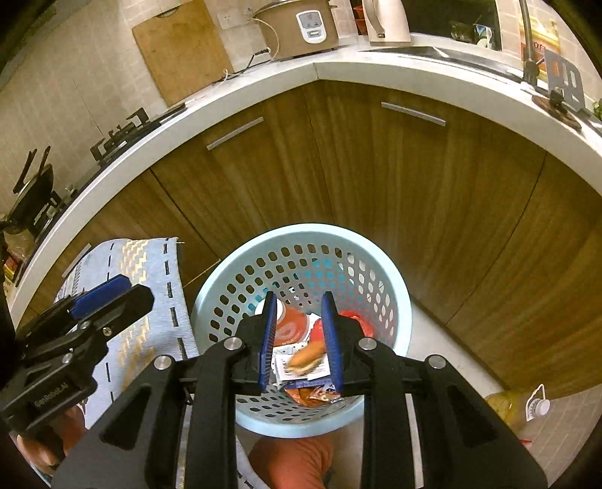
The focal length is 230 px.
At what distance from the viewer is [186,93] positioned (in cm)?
72.1

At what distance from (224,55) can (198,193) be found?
71.1 cm

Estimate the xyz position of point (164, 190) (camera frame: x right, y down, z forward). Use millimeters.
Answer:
(-302, -121, 444)

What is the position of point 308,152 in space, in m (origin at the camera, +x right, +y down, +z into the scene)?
(0.024, -0.255, 0.608)

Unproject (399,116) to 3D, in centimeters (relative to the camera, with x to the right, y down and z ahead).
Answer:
(19.5, -25.2, 37.6)

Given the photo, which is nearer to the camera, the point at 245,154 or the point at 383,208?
the point at 245,154

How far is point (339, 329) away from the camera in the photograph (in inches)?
3.50

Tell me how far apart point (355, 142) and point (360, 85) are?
0.565 ft

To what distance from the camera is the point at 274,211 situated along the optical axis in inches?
26.05

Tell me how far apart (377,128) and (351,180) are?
9.42 inches

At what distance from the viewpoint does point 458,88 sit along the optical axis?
8.60 inches

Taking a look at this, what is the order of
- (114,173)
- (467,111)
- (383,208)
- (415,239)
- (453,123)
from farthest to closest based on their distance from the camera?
(383,208) → (415,239) → (114,173) → (453,123) → (467,111)

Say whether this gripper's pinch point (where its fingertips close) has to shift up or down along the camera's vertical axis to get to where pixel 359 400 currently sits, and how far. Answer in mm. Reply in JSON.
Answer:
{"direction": "down", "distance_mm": 106}

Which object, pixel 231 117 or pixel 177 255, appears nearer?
pixel 177 255

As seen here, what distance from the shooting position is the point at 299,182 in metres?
0.652

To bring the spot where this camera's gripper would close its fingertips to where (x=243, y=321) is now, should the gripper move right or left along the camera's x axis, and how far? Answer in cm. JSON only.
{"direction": "left", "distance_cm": 2.6}

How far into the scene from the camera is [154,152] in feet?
1.217

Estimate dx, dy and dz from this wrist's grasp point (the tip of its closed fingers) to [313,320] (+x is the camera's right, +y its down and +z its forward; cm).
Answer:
(2.7, 11.7, 32.8)

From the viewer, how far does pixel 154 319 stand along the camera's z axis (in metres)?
0.217

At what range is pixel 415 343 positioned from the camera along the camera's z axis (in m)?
0.707

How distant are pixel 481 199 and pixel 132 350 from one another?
0.569 metres

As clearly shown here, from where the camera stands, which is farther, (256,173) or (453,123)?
(256,173)

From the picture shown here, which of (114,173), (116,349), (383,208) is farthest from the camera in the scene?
(383,208)

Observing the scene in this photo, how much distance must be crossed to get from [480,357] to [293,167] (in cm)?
87.9

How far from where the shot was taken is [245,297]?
14.20 inches

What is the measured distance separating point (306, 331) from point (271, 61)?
2.994 ft

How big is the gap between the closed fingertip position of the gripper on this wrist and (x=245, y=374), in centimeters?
6.5
